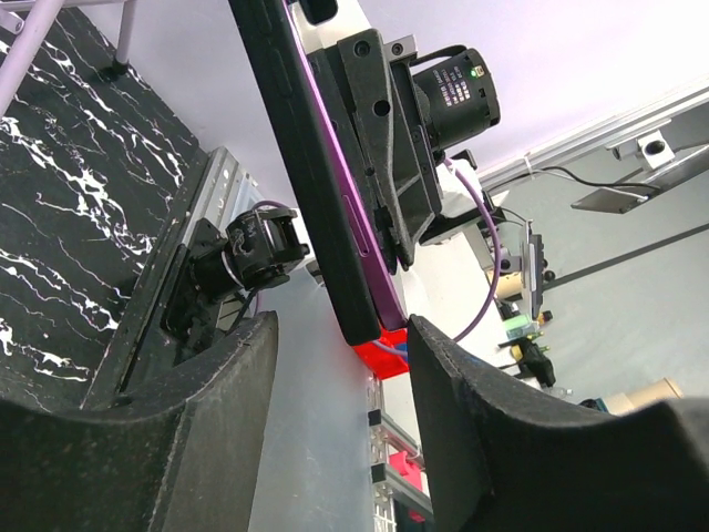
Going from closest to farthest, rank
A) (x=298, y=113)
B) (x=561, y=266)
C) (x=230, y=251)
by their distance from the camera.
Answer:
1. (x=298, y=113)
2. (x=230, y=251)
3. (x=561, y=266)

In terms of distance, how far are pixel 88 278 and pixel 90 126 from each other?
7.75 inches

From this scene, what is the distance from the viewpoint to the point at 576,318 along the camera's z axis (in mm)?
2706

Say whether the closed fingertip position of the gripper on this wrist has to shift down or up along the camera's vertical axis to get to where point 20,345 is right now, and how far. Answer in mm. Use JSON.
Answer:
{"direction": "down", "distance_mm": 42}

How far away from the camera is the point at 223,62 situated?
634 millimetres

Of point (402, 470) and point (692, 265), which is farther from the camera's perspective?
point (692, 265)

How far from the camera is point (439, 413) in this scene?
94 millimetres

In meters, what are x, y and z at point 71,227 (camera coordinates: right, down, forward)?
(-0.270, -0.041, 0.422)

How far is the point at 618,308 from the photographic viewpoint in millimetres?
2612

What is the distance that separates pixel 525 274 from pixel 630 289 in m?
2.348

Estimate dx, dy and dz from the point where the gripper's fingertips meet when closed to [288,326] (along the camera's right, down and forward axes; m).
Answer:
(-0.094, 0.076, 0.571)

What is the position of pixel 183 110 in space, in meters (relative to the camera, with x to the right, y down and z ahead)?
(-0.256, -0.250, 0.676)

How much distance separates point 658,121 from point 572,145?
133mm

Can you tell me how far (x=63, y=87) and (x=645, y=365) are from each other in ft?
9.250

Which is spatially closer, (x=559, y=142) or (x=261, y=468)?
(x=261, y=468)

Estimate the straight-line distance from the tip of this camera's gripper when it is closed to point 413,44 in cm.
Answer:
16.1

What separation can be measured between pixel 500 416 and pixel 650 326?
2.973 meters

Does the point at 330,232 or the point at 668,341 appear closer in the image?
the point at 330,232

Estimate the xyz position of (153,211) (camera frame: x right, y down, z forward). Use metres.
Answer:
(-0.240, -0.073, 0.537)

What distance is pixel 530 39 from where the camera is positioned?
63.1cm

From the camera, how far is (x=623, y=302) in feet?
8.607

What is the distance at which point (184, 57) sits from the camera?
62.5 cm

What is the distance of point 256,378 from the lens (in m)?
0.114

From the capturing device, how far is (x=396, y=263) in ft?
0.593

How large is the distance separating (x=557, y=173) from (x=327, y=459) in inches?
24.50

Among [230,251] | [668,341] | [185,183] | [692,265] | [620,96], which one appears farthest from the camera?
[692,265]

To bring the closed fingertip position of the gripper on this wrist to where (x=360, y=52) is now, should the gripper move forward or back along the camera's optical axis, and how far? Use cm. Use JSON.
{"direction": "forward", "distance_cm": 6.1}
